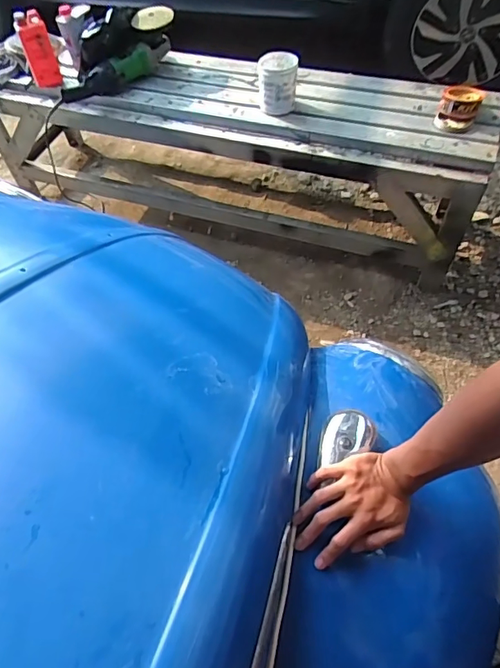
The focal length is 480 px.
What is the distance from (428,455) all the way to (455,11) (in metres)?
1.777

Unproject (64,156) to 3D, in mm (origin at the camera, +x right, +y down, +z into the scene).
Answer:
(-844, -805, 2132)

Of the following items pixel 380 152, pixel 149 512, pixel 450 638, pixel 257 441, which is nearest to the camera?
pixel 149 512

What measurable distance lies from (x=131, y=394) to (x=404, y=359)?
51.8 cm

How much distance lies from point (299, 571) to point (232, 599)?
19.0cm

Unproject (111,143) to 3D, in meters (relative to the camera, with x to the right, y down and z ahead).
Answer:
(-0.608, -0.835, 2.064)

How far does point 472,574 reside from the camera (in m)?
0.700

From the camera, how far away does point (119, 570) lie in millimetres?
440

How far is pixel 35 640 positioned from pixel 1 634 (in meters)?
0.029

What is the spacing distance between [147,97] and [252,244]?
60.6 centimetres

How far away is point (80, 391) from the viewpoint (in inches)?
21.20

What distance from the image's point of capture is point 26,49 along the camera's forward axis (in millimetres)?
1469

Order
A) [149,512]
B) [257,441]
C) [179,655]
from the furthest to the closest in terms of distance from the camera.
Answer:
[257,441]
[149,512]
[179,655]

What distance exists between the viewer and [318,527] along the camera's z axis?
56.5cm

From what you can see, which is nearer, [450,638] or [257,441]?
[257,441]

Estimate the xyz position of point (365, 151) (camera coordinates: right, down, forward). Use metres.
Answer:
(0.311, -0.493, 1.304)

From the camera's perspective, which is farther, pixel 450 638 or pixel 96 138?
pixel 96 138

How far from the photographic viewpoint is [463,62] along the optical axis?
1.810 meters

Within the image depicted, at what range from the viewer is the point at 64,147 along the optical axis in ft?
6.991

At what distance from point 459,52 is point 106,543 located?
204.7 cm

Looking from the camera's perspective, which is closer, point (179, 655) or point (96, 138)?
point (179, 655)

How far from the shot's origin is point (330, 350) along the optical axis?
87.2cm

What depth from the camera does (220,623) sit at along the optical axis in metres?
0.461
